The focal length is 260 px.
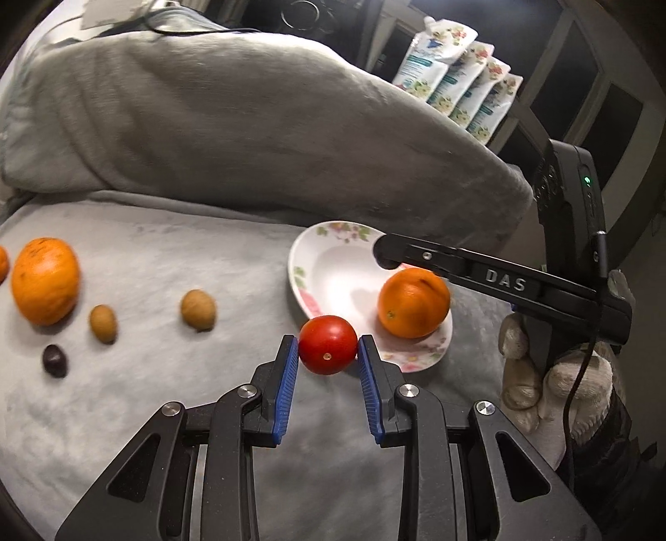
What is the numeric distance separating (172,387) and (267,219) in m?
0.21

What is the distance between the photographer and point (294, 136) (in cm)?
21.6

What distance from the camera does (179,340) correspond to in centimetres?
16.0

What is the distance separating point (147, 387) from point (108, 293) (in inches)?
3.44

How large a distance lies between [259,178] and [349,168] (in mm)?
96

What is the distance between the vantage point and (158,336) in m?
0.15

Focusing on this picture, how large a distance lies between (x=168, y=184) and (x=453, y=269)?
0.28 metres

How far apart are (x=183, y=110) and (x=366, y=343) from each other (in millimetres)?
239

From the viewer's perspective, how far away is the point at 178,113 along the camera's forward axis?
167 millimetres

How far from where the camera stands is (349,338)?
0.12 m

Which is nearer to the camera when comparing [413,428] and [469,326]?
[413,428]

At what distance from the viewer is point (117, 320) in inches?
5.64

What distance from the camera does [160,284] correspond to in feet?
0.59

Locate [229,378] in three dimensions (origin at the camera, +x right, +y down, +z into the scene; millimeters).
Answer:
(-68, 71, 158)

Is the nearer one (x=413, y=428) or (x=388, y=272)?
(x=413, y=428)

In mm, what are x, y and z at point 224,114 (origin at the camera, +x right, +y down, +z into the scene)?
(-93, -146, 183)

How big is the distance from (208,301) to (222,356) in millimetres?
41

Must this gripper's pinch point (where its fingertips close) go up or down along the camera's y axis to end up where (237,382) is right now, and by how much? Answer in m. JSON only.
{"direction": "down", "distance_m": 0.038}

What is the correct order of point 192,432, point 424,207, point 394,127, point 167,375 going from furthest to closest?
point 424,207 → point 394,127 → point 167,375 → point 192,432

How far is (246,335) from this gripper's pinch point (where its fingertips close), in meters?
0.08

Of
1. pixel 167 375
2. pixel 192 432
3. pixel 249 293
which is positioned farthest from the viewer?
pixel 249 293

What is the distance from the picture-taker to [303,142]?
8.76 inches

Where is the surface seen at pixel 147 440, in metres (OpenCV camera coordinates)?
(-0.053, 0.048, 0.049)

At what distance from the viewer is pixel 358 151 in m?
0.24

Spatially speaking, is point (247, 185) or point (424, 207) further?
point (424, 207)

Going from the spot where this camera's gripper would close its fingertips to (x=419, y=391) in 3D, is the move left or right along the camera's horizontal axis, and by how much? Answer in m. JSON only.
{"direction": "right", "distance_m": 0.031}

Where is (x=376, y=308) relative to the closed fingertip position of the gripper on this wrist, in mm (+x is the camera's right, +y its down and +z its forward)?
(49, -3, 122)
